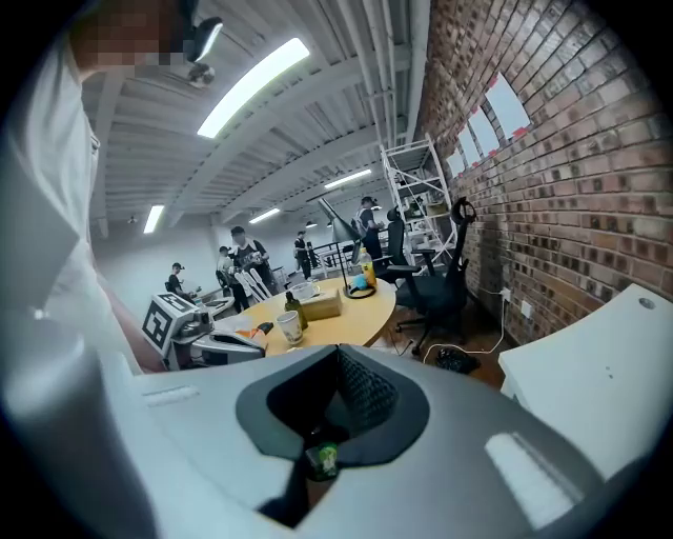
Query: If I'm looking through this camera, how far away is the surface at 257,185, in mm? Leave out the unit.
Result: 3683
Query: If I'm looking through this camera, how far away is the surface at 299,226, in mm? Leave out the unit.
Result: 4797
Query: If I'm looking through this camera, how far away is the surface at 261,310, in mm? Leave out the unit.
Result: 929
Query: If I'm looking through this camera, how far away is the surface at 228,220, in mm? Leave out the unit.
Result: 4609
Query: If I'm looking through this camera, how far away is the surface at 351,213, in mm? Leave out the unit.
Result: 4637
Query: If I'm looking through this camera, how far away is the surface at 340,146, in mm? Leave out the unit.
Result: 2831
